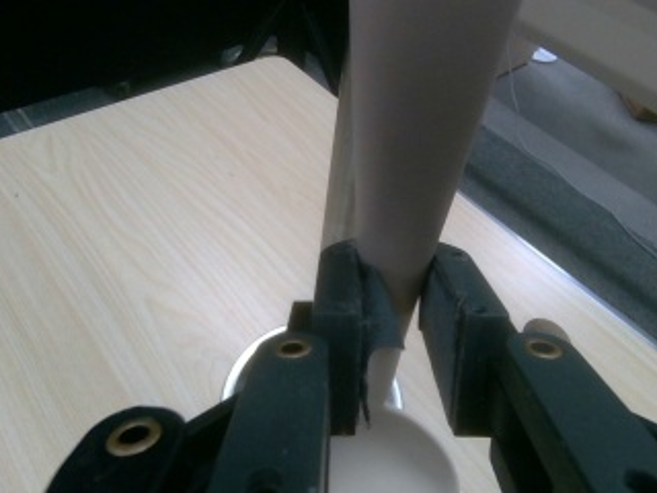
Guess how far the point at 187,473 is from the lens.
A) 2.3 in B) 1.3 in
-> A
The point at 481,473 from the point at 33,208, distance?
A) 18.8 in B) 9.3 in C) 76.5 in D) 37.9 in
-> A
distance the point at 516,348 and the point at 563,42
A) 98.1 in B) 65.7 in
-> B
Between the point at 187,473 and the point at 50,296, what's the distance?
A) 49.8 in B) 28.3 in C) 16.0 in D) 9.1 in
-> C
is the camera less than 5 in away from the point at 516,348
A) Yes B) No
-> A
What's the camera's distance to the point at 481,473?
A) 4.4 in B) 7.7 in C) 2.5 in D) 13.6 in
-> D
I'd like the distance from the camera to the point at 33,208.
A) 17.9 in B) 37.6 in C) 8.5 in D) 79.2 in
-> A
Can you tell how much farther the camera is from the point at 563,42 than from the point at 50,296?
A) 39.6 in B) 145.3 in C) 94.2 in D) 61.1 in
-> A
